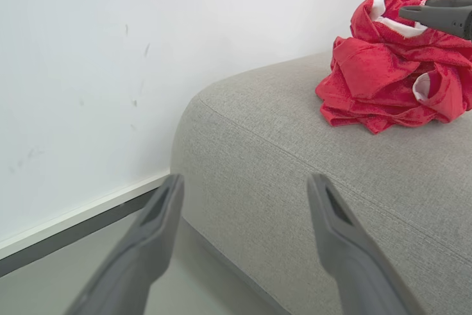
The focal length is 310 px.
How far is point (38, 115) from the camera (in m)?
0.444
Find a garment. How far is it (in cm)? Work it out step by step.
Location: (412, 75)
Edge pixels: (350, 30), (434, 119)
Span in the image = √((434 − 350)² + (119 − 30)²) = 122 px
Real span ≈ 15.4 cm
Distance from the camera = focal length × real span ÷ span in the image = 310 × 15.4 ÷ 122 = 39.1 cm
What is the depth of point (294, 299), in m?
0.413
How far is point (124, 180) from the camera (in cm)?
61.4
